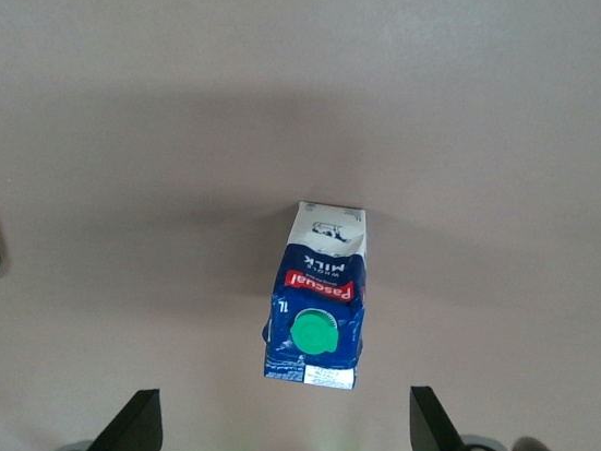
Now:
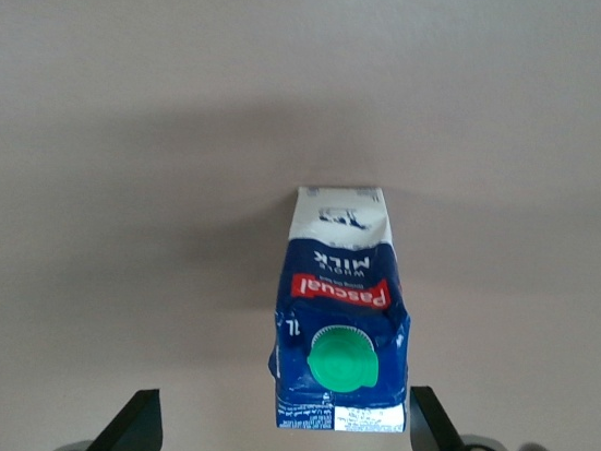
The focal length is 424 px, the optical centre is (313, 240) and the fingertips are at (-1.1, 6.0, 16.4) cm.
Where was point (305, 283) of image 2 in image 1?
[295, 277]
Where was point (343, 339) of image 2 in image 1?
[316, 318]
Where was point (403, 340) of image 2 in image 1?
[358, 323]
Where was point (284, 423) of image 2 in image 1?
[269, 373]
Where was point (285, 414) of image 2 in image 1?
[270, 367]
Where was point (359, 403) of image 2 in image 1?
[323, 364]
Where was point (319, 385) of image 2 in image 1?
[297, 348]
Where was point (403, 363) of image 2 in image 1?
[356, 339]
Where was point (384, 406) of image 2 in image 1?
[340, 368]
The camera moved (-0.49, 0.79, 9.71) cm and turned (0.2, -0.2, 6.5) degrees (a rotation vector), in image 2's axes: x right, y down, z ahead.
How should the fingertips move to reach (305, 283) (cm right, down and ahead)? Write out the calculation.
In image 1: (295, 277)
Lens distortion: small
Corrected for the turn = (295, 277) rotated by (-0.2, 0.2, -6.5) degrees = (301, 280)
Parallax in x = 301 - 305 = -4 px, too small to triangulate
Depth by eye ≈ 23.7 cm
Right of the camera = (x - centre x) × depth / focal length = (305 - 313) × 23.7 / 424 = -0.4 cm
Down from the camera = (y - centre y) × depth / focal length = (283 - 240) × 23.7 / 424 = 2.4 cm
Offset = (right, down, depth) - fingertips = (-0.4, 2.4, 23.7) - (-1.1, 6.0, 16.4) = (0.7, -3.6, 7.3) cm
If I closed now, would that point be between the fingertips? no
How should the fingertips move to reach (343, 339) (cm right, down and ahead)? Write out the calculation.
In image 1: (316, 318)
Lens distortion: small
Corrected for the turn = (316, 318) rotated by (-0.2, 0.2, -6.5) degrees = (326, 319)
Parallax in y = 319 - 339 = -20 px
Pixels from centre = 319 - 240 = 79 px
Depth = (focal length × move down - pixels from centre × move ahead) / parallax = (424 × 0.79 - 79 × 9.71) / (-20) = (334.96 - 767.09) / (-20) = -432.13 / (-20) = 21.6 cm
Right of the camera = (x - centre x) × depth / focal length = (343 - 313) × 21.6 / 424 = 1.5 cm
Down from the camera = (y - centre y) × depth / focal length = (339 - 240) × 21.6 / 424 = 5.0 cm
Offset = (right, down, depth) - fingertips = (1.5, 5.0, 21.6) - (-1.1, 6.0, 16.4) = (2.6, -1.0, 5.2) cm
If I closed now, would that point be between the fingertips? no
